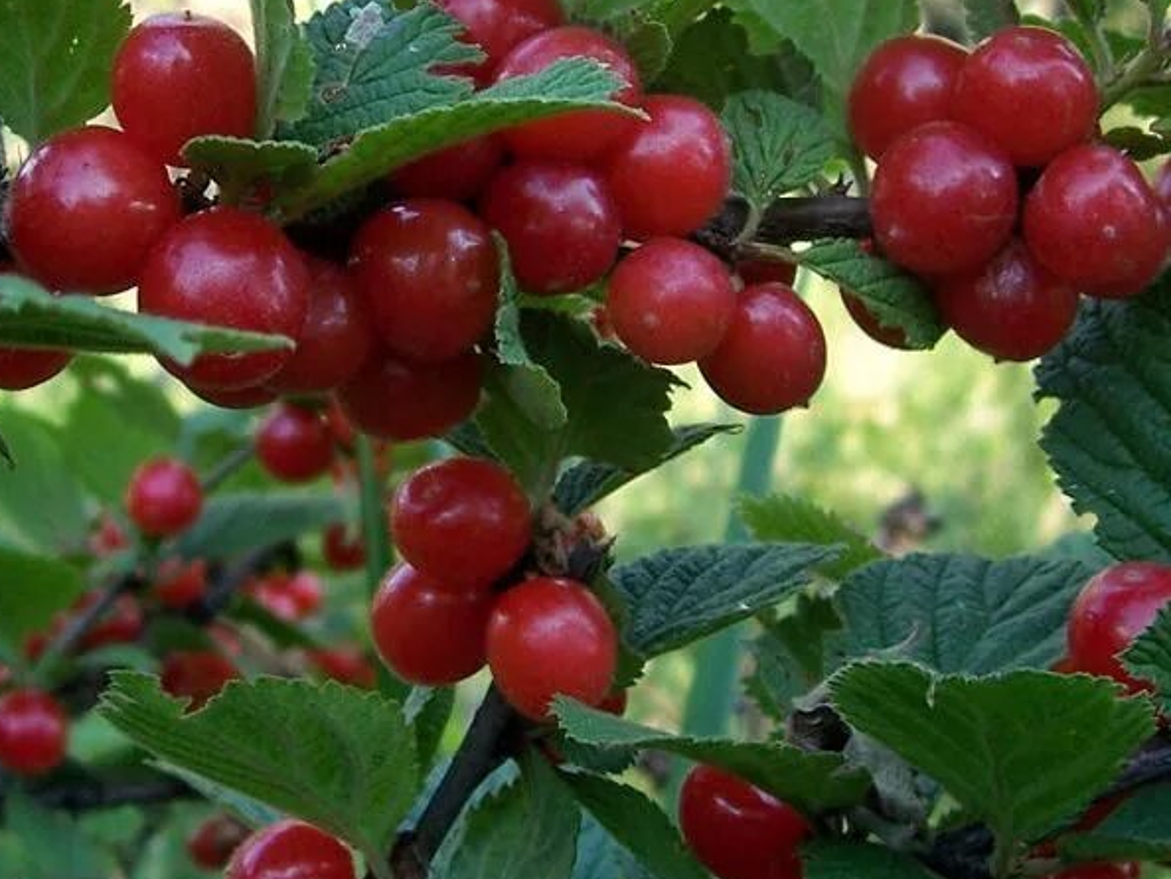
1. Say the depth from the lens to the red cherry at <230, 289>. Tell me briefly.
The red cherry at <230, 289> sits 20.8 cm from the camera.
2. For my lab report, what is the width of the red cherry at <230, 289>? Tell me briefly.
Edge to edge, the red cherry at <230, 289> spans 1.2 cm.
